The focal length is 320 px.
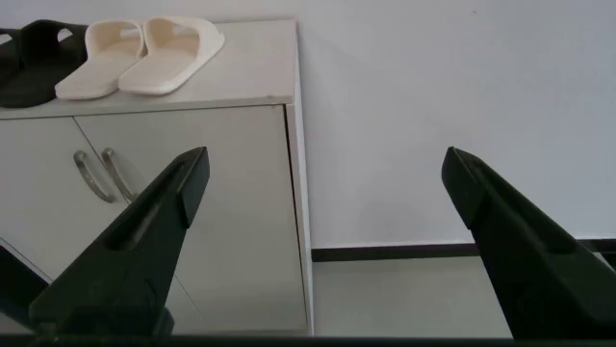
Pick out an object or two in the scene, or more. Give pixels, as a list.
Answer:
- black slippers (29,74)

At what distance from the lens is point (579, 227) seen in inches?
44.45

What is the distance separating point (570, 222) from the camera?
3.622 feet

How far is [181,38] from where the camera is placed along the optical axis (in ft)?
1.686

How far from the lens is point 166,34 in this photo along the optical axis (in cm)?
51.1

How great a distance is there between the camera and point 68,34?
547 mm

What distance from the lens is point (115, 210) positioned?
517mm

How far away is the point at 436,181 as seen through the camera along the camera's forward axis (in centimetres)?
91.6
